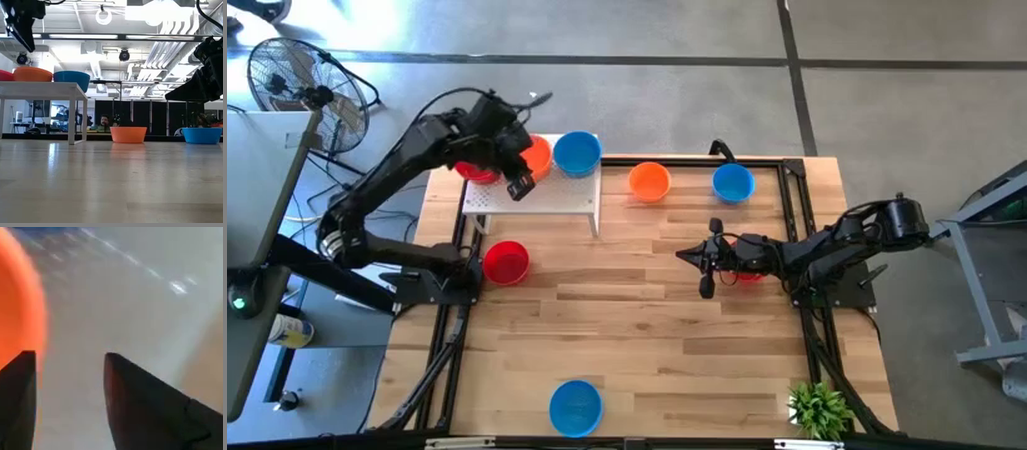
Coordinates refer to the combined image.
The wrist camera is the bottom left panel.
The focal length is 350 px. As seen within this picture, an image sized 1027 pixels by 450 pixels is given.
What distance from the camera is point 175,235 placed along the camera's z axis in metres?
0.22

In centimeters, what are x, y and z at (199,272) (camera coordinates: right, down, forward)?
(5.1, -4.0, 21.9)

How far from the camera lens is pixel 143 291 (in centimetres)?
21.5

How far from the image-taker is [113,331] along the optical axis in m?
0.21

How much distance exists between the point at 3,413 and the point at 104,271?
0.524ft

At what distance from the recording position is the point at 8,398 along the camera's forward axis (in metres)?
0.07

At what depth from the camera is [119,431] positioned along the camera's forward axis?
95mm

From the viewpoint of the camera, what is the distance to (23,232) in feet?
0.69

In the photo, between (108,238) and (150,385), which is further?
(108,238)

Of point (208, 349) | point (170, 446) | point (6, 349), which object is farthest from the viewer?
point (208, 349)

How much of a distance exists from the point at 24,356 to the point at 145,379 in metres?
0.03

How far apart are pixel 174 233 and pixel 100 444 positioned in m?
0.13

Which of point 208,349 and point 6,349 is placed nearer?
point 6,349

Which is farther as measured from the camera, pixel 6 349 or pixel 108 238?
pixel 108 238

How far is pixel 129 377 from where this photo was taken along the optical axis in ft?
0.29

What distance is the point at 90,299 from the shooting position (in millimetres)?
211

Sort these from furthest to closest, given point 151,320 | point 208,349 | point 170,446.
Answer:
point 208,349 → point 151,320 → point 170,446

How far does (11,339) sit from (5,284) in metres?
0.03

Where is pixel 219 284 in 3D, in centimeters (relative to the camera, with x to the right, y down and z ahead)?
(6.2, -3.2, 22.0)

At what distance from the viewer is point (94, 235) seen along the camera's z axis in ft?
0.71

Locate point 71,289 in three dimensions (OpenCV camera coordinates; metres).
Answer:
(-0.025, -0.030, 0.211)

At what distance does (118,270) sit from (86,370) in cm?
6.3
